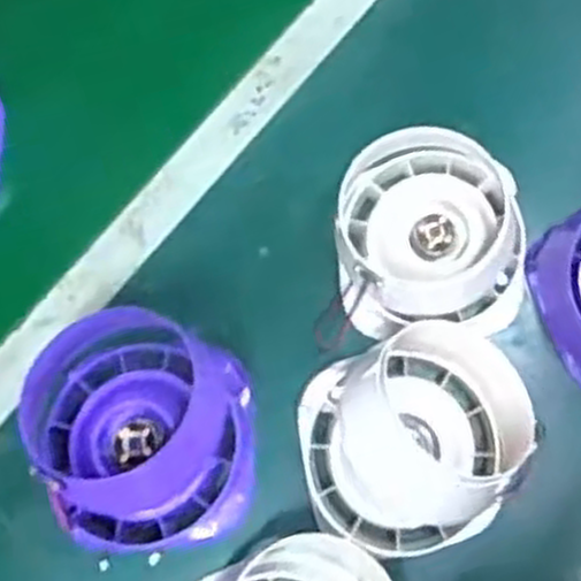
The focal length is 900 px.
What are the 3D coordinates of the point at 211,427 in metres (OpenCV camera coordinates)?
(-0.049, 0.086, 0.619)

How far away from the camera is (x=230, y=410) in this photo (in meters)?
0.632

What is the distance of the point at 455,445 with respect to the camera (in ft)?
2.000

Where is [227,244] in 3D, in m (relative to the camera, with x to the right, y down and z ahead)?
(-0.045, -0.036, 0.685)

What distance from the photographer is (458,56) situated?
77.8 centimetres

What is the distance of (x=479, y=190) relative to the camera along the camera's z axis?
2.109 ft

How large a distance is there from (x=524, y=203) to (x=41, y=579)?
1.605 ft

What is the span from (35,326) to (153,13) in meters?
0.407

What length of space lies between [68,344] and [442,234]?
0.261m

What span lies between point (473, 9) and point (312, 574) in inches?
18.86

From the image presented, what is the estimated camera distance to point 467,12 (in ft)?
2.513

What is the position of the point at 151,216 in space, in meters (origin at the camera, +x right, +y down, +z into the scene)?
(-0.105, -0.059, 0.710)

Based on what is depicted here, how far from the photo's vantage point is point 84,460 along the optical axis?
622mm

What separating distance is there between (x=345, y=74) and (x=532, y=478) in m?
0.345

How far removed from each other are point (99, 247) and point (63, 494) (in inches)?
7.34

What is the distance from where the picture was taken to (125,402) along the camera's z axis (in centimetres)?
62.7

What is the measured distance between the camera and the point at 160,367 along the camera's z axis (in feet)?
2.120

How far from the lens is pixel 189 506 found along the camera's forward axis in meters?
0.633
